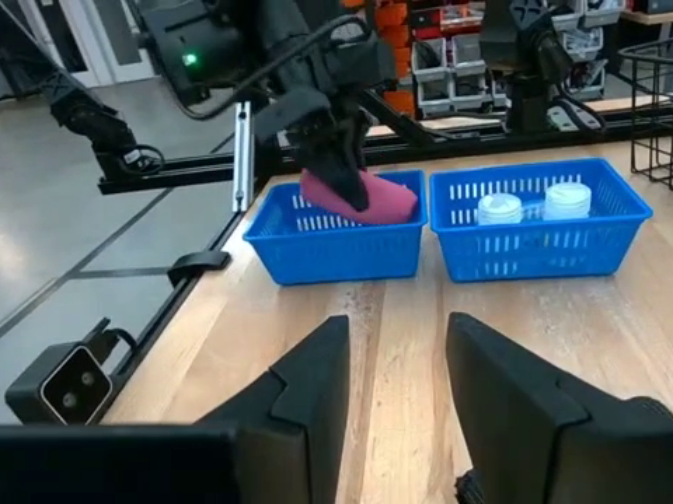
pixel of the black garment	no black garment in this image
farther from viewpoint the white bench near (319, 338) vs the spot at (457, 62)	not in the image
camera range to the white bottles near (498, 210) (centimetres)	34.2
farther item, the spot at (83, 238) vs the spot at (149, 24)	spot at (83, 238)
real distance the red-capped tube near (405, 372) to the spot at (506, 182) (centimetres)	not in frame
